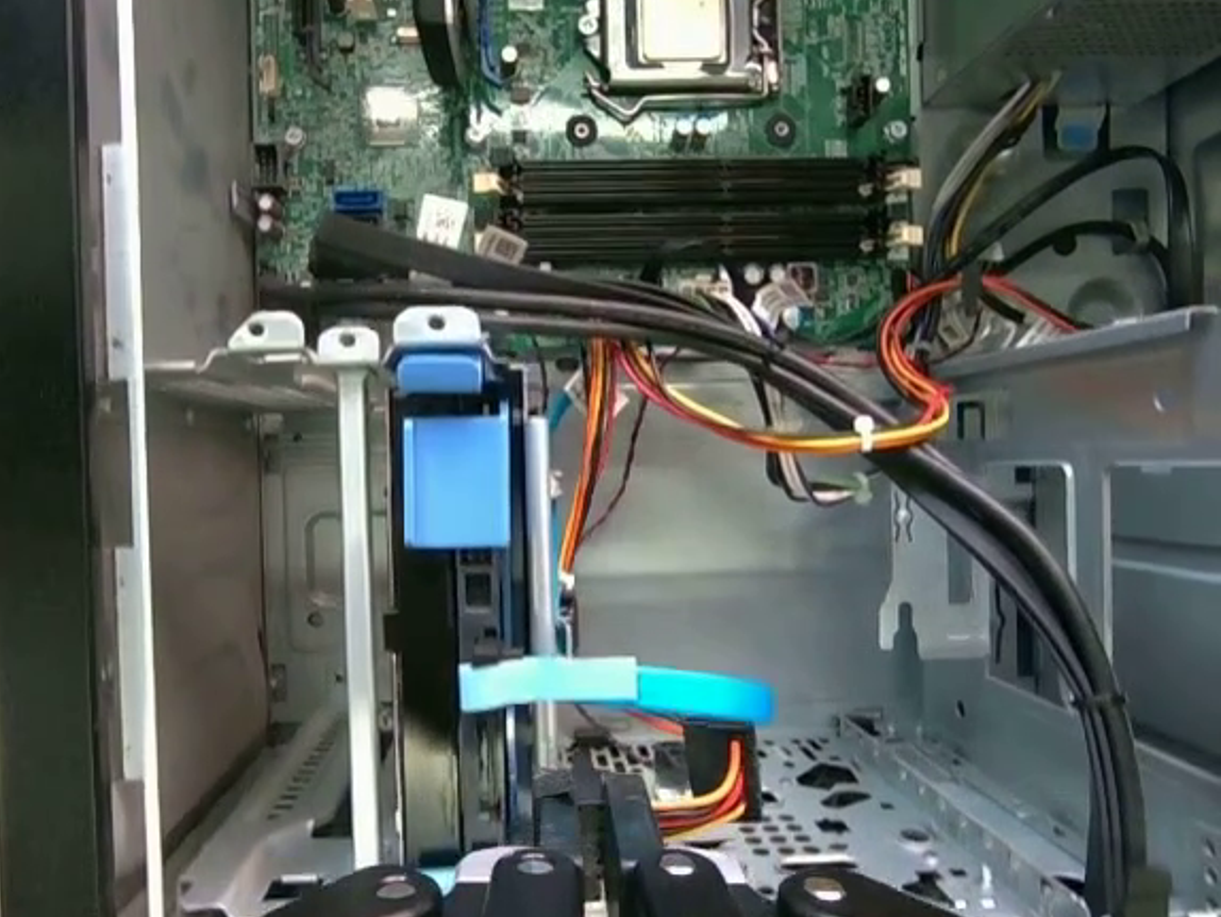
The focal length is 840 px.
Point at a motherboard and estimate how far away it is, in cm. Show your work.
Position in the image: (683, 115)
Opposite edges: (256, 142), (909, 148)
Size in pixels = √((909 - 256)² + (148 - 142)²) = 653 px
Actual size ≈ 24.1 cm
Distance = focal length · actual size / size in pixels = 840 · 24.1 / 653 = 31.0 cm
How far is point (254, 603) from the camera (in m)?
0.302
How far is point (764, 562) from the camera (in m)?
0.330
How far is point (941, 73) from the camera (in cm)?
31.0
